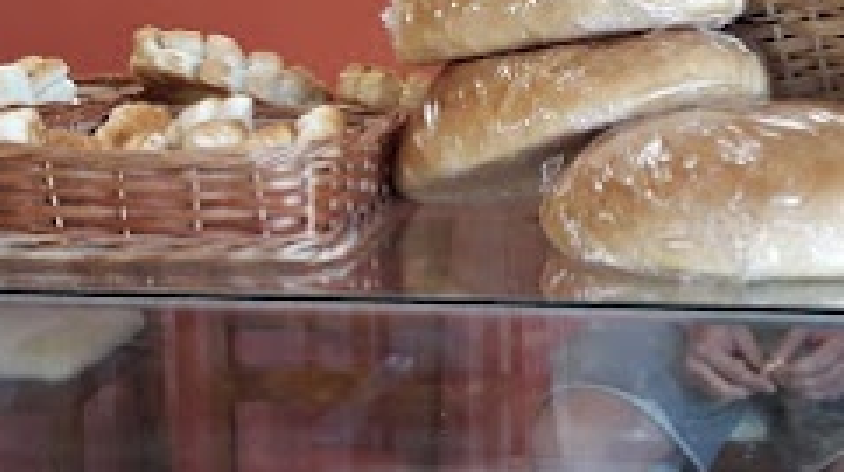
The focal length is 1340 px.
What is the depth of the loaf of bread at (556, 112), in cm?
96.2
